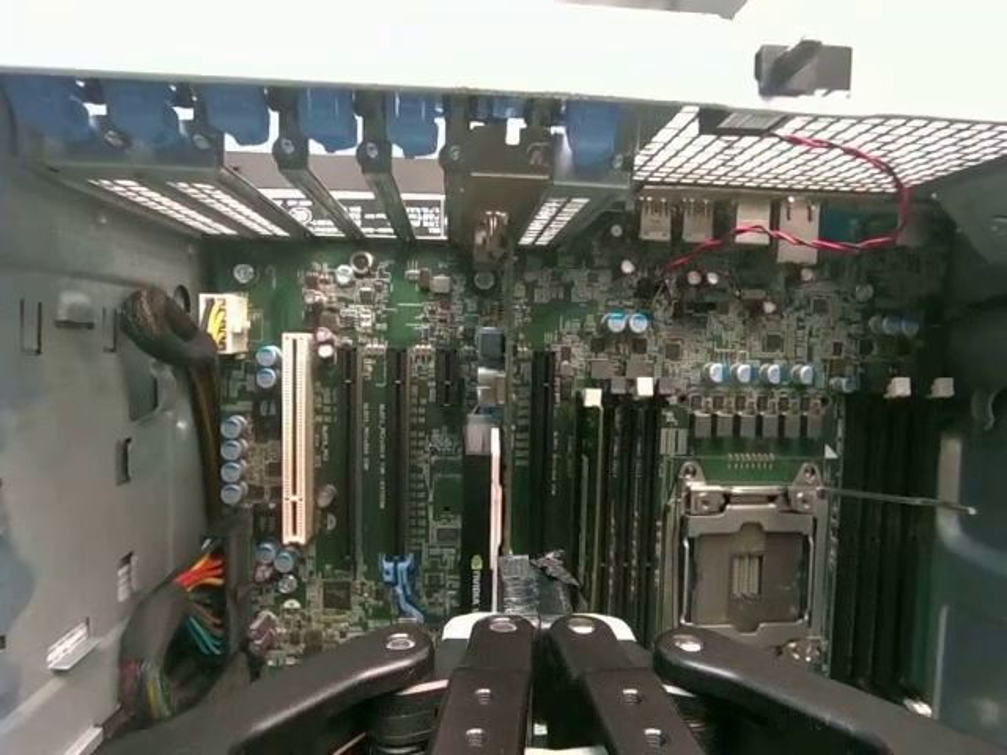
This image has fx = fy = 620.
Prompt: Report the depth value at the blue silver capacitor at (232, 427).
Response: 25.2 centimetres

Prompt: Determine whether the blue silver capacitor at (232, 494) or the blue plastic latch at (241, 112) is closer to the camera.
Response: the blue plastic latch

